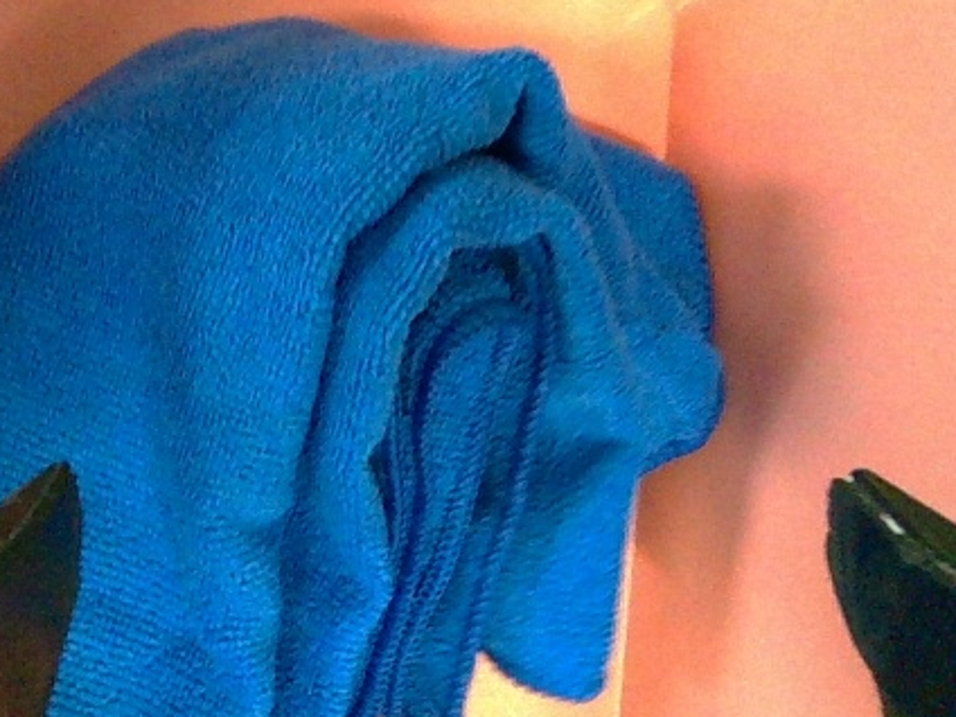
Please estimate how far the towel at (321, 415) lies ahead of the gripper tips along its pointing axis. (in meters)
0.059 meters more.
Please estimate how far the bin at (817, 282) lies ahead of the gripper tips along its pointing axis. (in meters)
0.103 meters more.
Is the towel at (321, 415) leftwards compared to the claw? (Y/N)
Y
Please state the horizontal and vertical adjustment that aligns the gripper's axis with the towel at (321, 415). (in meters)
It's 0.017 meters to the left and 0.035 meters down.
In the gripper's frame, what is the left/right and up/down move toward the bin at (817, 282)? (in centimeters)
The alignment correction needed for the bin at (817, 282) in the gripper's frame is 9.5 centimeters to the right and 3.1 centimeters down.
